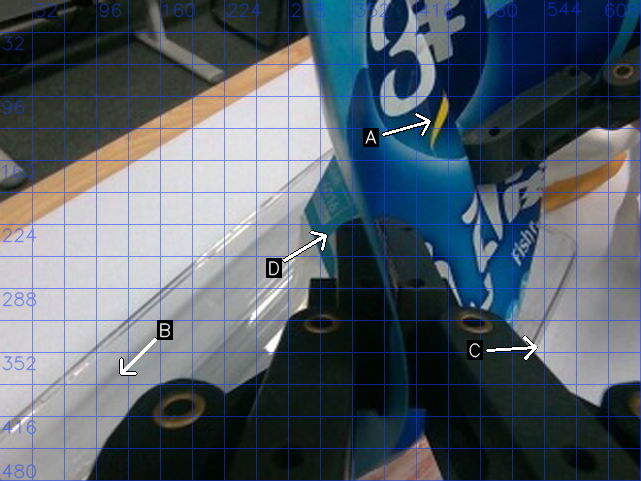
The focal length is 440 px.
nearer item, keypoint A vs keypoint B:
keypoint A
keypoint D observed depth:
13.9 cm
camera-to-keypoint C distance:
28.4 cm
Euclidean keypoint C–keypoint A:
23.8 cm
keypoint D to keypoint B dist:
19.6 cm
